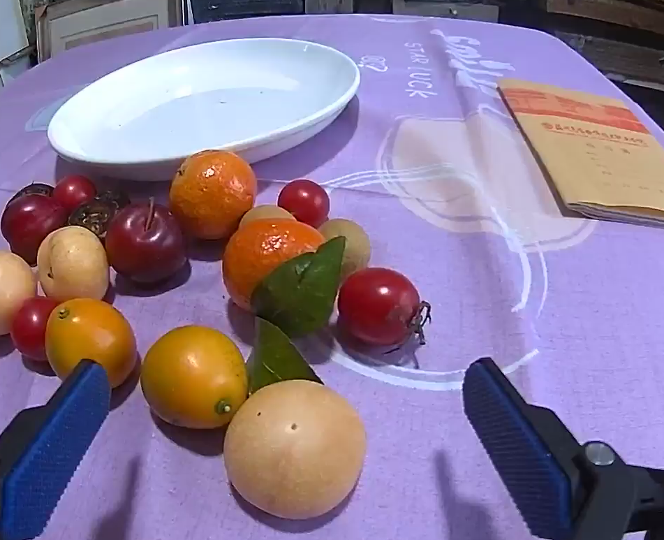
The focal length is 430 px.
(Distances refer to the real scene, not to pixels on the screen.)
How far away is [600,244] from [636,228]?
0.042 metres

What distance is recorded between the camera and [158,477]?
0.439 feet

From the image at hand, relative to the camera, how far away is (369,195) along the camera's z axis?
25.2cm

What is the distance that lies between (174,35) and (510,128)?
570 mm

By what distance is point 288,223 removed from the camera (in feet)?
0.557

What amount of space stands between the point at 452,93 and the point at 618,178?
0.177m

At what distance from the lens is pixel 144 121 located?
1.094 feet

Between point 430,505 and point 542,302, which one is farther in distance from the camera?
point 542,302

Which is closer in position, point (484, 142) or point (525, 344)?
point (525, 344)

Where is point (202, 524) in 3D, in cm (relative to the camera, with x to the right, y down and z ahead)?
(-4.1, 8.7, 12.3)

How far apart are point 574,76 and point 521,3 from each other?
94.2 centimetres

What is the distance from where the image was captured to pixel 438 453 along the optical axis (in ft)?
0.467

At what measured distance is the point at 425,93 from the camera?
1.202ft

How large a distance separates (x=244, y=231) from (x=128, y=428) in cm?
9.3

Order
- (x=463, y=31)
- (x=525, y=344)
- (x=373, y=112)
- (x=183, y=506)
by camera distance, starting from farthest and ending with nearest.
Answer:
(x=463, y=31), (x=373, y=112), (x=525, y=344), (x=183, y=506)

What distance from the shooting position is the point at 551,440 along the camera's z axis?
7.4cm

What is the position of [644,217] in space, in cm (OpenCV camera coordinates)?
(20.8, -3.0, 22.8)

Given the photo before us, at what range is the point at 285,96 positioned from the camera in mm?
348

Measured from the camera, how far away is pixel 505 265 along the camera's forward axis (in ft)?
0.671

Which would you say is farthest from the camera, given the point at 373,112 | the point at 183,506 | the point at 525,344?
the point at 373,112

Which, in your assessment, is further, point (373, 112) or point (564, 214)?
point (373, 112)

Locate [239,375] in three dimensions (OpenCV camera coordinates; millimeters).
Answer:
(-30, 35, 137)

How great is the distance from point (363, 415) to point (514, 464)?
7.9cm
